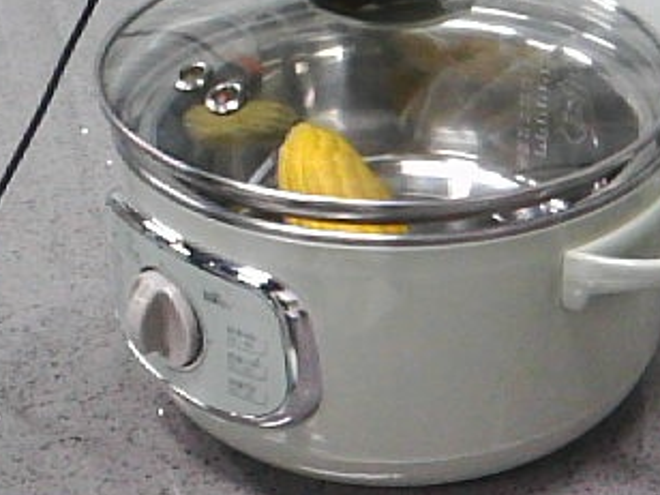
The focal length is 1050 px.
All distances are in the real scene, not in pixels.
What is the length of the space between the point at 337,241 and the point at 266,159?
16.2 centimetres

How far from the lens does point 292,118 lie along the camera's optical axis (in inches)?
20.84

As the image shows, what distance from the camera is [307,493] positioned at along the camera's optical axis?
1.439 feet

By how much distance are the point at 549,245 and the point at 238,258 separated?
10.8 cm

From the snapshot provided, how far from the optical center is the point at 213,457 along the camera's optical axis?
46.0cm

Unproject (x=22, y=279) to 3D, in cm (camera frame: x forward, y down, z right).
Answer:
(58.3, 1.8, -16.5)

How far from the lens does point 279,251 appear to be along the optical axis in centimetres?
36.2

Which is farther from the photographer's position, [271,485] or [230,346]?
[271,485]

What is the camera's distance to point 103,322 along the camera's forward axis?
0.547 metres

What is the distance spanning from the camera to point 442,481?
0.413m

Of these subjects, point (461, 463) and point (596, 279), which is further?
point (461, 463)

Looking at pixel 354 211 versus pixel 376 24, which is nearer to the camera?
pixel 354 211

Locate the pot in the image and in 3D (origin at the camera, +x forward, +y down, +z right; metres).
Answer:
(395,339), at (0.369, 0.032, 0.023)

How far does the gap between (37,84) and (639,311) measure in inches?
20.85

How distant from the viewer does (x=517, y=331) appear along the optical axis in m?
0.374

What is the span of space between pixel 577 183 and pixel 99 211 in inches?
13.99

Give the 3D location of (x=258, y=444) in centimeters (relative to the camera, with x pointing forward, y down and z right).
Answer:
(41.5, 7.8, -2.8)

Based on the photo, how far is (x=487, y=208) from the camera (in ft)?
1.161
